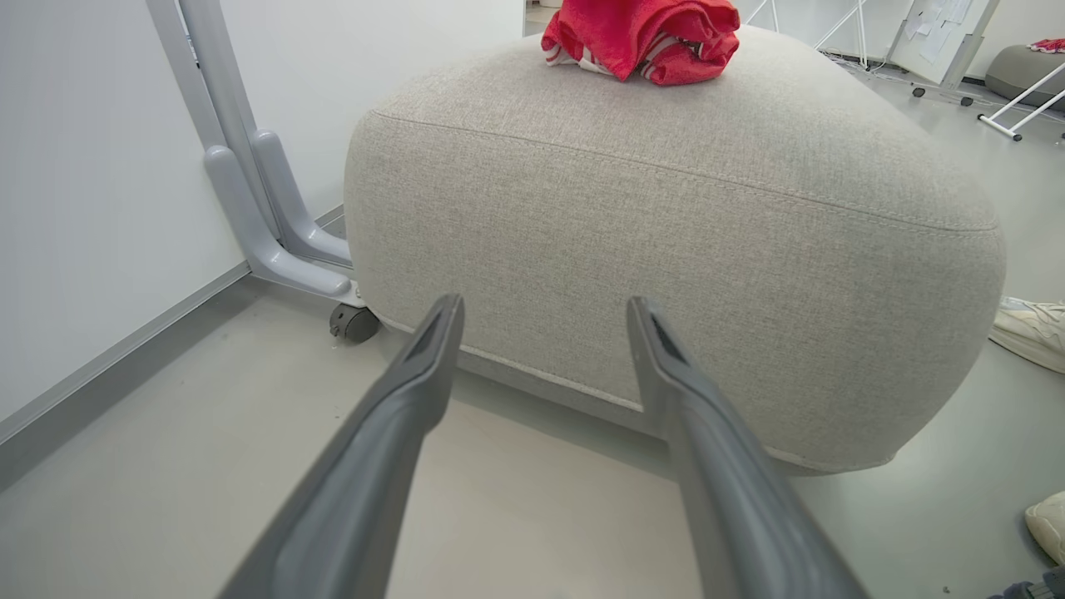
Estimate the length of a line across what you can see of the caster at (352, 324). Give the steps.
True span ~ 6.2 cm
Edge pixels: (329, 320), (378, 330)
Span in pixels = sqrt((378 - 329)**2 + (330 - 320)**2) = 50 px
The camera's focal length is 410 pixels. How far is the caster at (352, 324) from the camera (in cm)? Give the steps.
Depth = focal length * true span / span in pixels = 410 * 6.2 / 50 = 50.8 cm
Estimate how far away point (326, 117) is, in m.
0.601
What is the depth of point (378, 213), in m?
0.350
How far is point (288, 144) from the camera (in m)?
0.556
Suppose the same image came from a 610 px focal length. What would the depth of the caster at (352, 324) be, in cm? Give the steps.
Depth = focal length * true span / span in pixels = 610 * 6.2 / 50 = 75.6 cm
